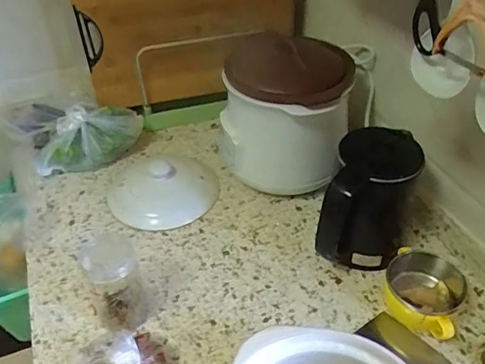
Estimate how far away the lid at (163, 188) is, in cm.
77.0
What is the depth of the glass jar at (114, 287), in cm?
56.7
